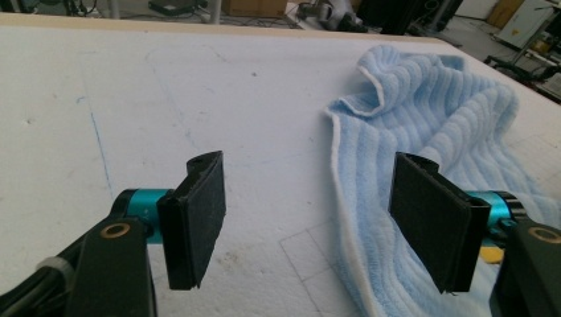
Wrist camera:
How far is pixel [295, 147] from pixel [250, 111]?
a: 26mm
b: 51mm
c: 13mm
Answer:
b: 51mm
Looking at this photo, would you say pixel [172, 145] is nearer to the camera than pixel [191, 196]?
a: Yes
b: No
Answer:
b: No
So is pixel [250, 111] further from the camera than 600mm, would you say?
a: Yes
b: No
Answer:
b: No
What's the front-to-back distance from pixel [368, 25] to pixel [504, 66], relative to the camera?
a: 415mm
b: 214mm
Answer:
a: 415mm
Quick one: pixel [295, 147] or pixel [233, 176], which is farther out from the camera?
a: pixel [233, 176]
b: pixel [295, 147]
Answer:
b: pixel [295, 147]
